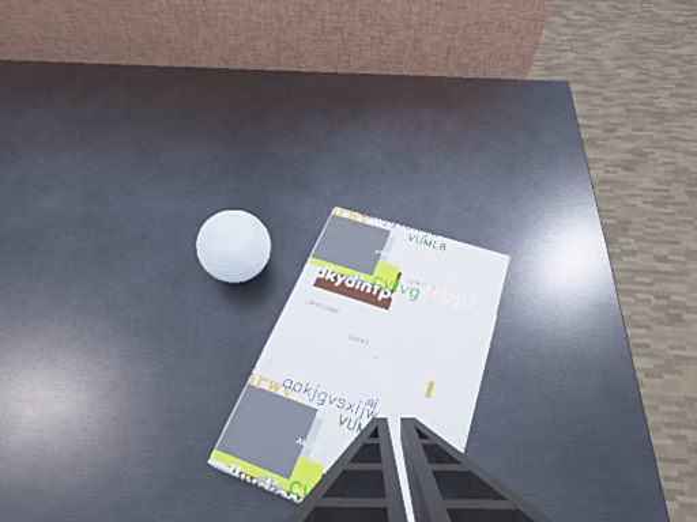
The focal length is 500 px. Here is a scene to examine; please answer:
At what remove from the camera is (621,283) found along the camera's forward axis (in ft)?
4.801

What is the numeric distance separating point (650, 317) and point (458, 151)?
1.214 m

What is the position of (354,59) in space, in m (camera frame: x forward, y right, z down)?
(0.739, 0.009, -0.301)

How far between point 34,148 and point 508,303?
0.475 meters

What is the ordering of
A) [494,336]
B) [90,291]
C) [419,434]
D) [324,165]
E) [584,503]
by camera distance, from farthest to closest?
[324,165] > [90,291] > [494,336] > [584,503] > [419,434]

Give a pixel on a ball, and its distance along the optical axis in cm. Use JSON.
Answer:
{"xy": [233, 246], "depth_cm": 36.5}

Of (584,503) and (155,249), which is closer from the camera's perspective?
(584,503)

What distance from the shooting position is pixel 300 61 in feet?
2.465

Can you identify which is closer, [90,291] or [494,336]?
[494,336]

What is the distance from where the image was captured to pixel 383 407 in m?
0.331

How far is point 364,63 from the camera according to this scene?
0.744 m

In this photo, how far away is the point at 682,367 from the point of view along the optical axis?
132.2 centimetres

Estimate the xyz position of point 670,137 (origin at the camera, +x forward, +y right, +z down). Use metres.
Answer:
(1.777, 1.152, -0.441)

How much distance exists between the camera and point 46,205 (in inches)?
17.96

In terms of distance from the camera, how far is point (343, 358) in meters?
0.350

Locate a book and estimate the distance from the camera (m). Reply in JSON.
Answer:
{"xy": [365, 352], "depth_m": 0.352}

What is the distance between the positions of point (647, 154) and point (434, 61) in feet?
4.476

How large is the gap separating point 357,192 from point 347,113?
0.107 m

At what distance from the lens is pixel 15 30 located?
29.48 inches
